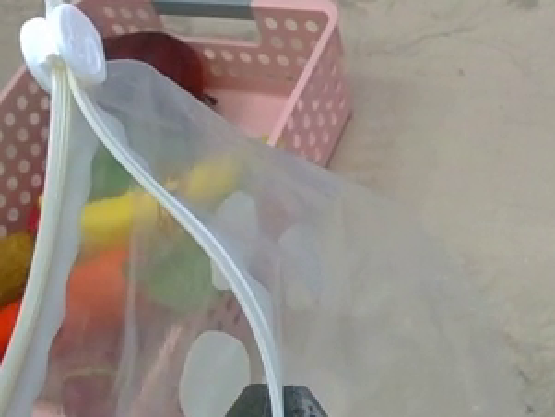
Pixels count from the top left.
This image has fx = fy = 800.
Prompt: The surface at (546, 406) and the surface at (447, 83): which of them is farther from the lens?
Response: The surface at (447, 83)

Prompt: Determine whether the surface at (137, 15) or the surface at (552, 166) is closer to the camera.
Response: The surface at (552, 166)

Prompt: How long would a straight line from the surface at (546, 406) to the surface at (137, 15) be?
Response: About 36.8 centimetres

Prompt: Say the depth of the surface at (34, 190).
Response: About 55.9 centimetres

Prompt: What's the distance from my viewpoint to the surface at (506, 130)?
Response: About 50.3 centimetres

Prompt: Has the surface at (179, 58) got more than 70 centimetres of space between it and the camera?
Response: No

